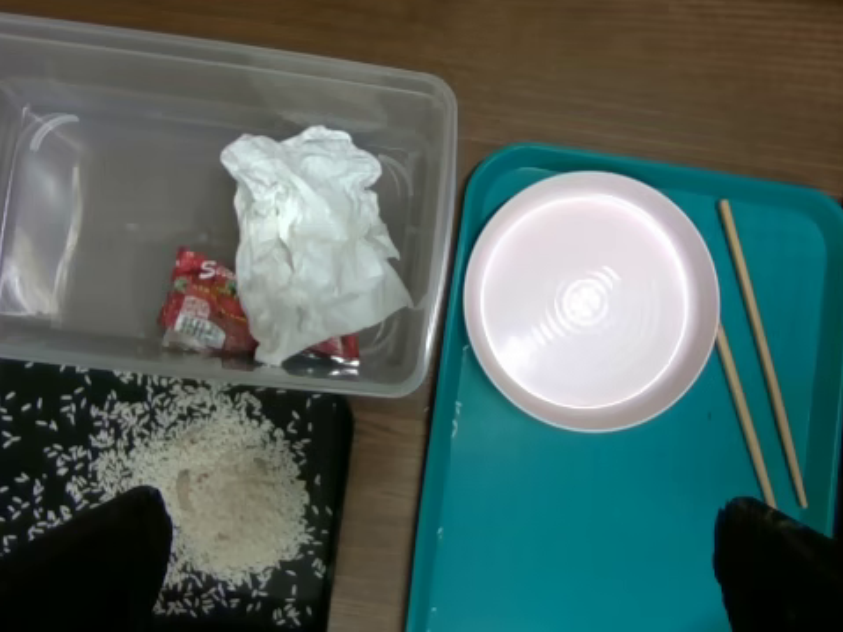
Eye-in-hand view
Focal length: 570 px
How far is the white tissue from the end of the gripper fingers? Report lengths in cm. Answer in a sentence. Measured from the fingertips, the white tissue is 29.6 centimetres away.
